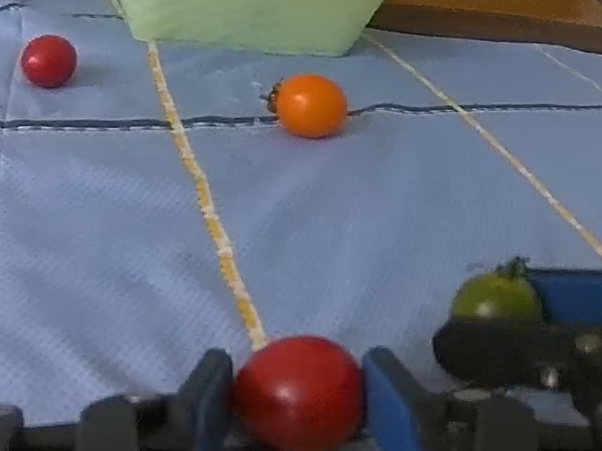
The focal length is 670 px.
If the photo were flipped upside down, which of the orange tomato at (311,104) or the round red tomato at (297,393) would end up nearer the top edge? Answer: the round red tomato
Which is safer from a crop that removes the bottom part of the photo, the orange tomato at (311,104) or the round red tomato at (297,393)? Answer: the orange tomato
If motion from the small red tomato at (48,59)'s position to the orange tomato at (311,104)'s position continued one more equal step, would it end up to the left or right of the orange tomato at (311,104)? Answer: right
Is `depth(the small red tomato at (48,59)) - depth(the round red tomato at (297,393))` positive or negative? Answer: positive
